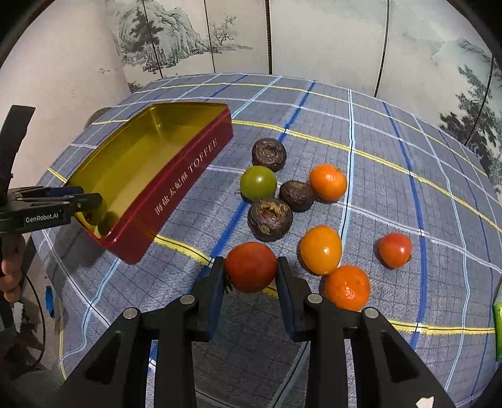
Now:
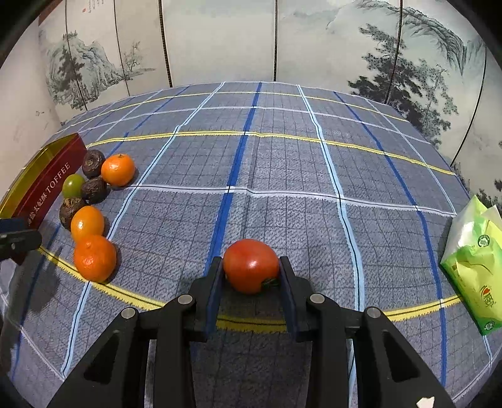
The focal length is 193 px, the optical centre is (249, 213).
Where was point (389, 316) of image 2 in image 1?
[471, 330]
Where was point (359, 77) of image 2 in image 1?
[450, 113]
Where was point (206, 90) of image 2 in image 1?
[339, 95]
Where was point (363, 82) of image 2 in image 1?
[452, 118]
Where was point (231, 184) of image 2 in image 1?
[419, 226]
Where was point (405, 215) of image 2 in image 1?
[485, 269]
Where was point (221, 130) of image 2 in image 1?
[390, 161]
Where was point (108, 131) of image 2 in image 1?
[243, 109]
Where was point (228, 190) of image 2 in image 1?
[419, 232]
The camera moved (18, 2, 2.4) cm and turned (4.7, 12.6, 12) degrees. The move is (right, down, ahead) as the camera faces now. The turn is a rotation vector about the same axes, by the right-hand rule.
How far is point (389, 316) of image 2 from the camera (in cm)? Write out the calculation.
In image 1: (471, 330)
Lens distortion: too large to triangulate
Estimated depth: about 9.5 cm
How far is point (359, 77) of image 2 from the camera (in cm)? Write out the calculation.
In image 1: (450, 113)
Lens distortion: too large to triangulate
Estimated depth: about 53.9 cm
